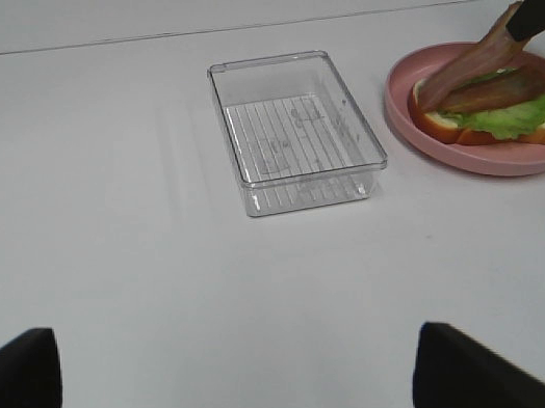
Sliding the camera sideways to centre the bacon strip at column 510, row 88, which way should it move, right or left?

right

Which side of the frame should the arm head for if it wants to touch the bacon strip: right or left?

right

